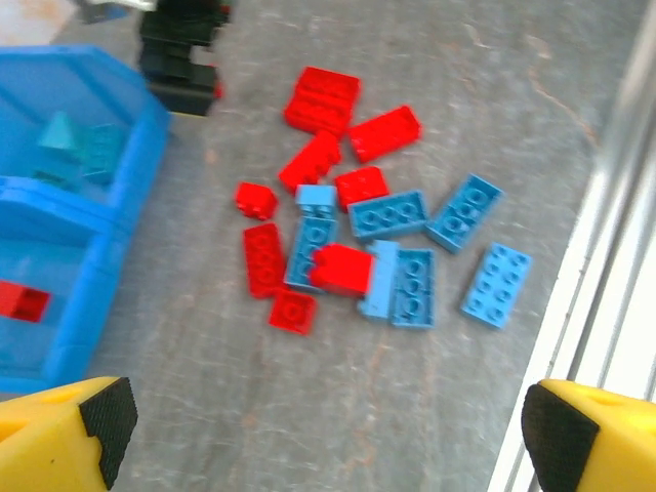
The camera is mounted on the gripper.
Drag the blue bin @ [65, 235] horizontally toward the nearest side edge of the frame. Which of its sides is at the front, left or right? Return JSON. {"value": "left"}
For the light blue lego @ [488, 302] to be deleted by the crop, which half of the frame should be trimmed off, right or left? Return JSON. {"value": "right"}
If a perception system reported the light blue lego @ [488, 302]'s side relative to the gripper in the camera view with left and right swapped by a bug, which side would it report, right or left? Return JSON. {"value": "left"}
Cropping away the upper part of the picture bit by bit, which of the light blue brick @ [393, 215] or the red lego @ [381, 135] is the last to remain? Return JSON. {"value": "the light blue brick"}
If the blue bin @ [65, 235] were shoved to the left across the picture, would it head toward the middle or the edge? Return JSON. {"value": "the edge"}
